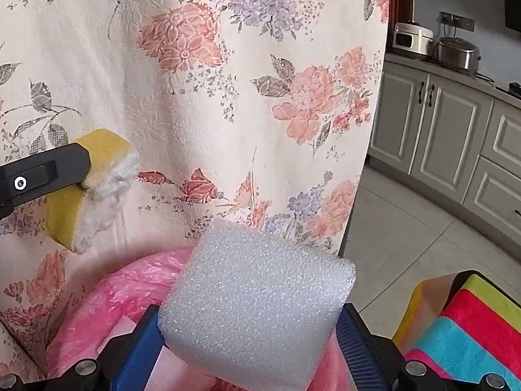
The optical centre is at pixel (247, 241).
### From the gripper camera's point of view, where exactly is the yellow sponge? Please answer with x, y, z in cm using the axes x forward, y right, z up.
(13.1, -8.6, 1.3)

